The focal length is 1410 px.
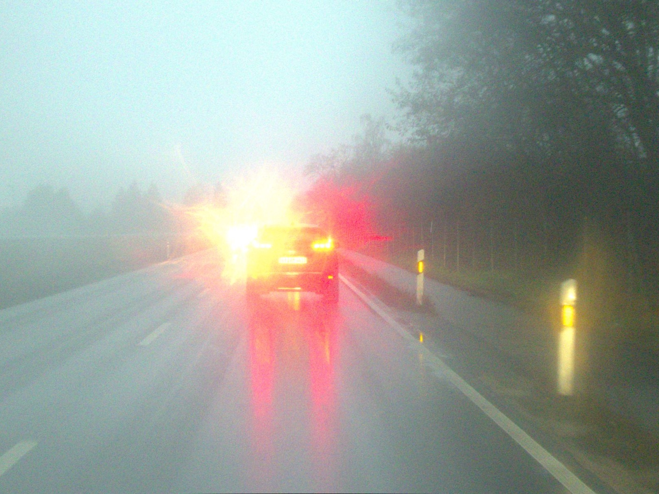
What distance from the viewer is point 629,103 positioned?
2777cm

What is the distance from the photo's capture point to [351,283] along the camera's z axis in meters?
25.6

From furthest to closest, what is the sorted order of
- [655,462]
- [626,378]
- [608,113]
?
1. [608,113]
2. [626,378]
3. [655,462]

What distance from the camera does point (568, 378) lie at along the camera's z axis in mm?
13038

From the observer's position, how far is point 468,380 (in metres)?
13.8

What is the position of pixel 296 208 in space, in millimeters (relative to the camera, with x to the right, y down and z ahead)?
(-596, -684, 25621)

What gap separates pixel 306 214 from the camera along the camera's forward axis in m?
25.5

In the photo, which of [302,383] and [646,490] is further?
[302,383]

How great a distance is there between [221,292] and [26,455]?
16194 mm

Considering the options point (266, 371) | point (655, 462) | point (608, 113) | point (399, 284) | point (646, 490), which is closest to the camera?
point (646, 490)

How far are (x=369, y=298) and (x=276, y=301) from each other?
1.67 m

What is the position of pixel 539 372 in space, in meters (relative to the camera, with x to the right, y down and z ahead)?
(1.92, 1.14, 12.95)

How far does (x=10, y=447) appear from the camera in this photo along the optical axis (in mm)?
9093

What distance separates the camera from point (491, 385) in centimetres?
1370

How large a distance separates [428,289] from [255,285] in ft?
11.6

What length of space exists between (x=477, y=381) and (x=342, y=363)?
39.7 ft

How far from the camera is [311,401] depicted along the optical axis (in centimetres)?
2548

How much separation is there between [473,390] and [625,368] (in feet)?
4.64

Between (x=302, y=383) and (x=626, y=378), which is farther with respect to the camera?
(x=302, y=383)

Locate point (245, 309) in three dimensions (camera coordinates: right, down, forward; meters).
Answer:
(-1.51, 1.12, 25.51)

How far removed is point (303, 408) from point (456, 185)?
35.7m

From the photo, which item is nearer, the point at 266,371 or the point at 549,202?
the point at 266,371

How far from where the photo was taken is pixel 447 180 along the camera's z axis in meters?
59.8
